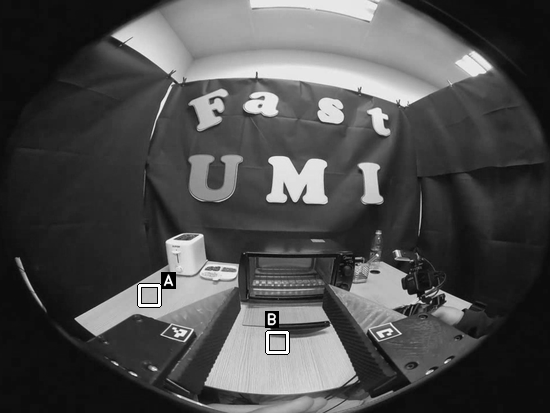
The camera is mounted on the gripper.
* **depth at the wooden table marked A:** 392 mm
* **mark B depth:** 283 mm
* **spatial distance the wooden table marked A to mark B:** 405 mm
